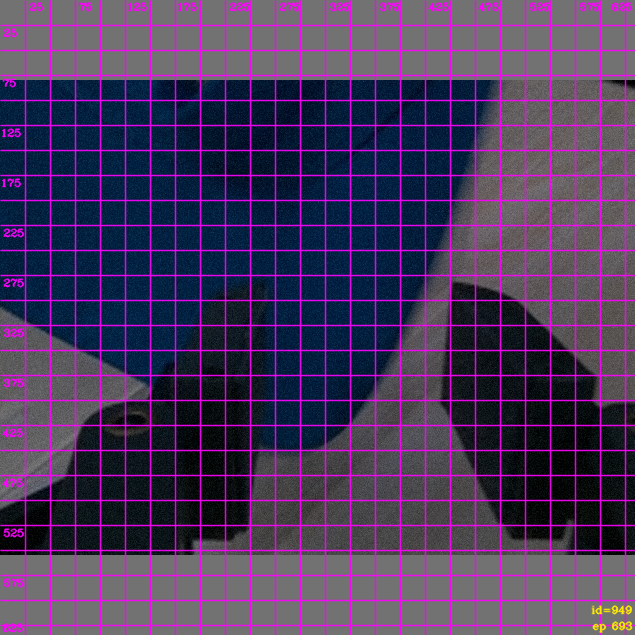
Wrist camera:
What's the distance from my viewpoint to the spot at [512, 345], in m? 0.087m
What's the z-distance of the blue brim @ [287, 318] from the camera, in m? 0.164m
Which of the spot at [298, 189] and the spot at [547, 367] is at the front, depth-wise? The spot at [547, 367]
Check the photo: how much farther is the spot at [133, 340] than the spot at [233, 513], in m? 0.090m
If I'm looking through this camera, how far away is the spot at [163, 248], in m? 0.164m
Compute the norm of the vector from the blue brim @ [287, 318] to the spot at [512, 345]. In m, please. 0.086m
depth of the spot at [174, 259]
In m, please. 0.164m
